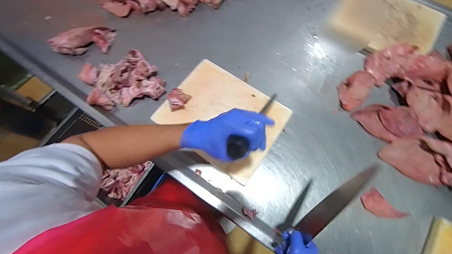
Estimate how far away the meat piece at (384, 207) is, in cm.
60.3
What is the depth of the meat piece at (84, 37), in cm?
75.5
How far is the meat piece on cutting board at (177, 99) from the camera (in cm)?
66.4
